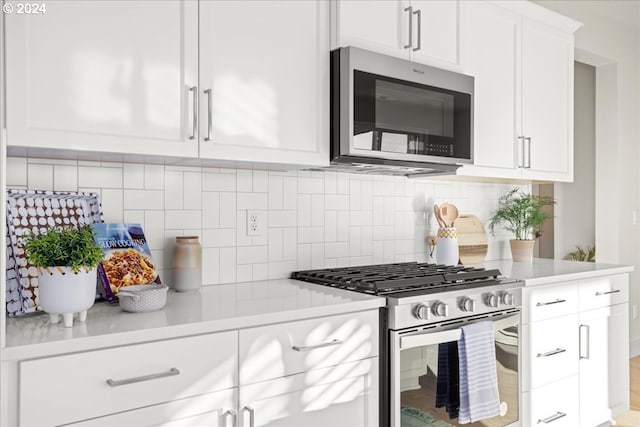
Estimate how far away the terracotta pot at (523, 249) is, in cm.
324.8
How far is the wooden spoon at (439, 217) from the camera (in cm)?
289.6
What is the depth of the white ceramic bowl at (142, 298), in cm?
164.3
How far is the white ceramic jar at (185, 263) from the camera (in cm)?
207.8
